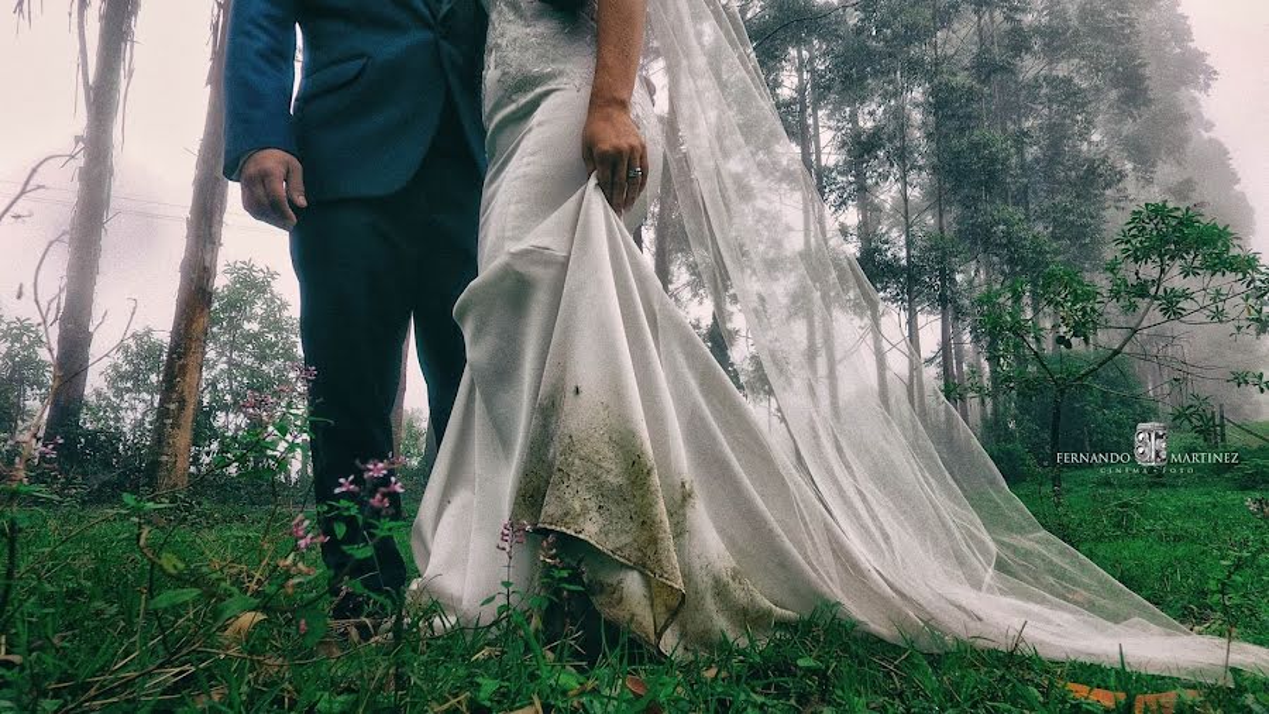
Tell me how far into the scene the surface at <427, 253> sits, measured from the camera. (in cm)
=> ~159.4 cm.
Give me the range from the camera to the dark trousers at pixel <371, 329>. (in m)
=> ~1.526 m.
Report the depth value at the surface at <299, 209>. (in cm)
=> ~152.3 cm.
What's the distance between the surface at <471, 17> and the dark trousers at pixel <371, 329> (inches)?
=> ~24.1 in.
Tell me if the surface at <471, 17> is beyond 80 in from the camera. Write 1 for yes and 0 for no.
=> 0
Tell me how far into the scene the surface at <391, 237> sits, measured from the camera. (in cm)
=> ~153.8 cm.
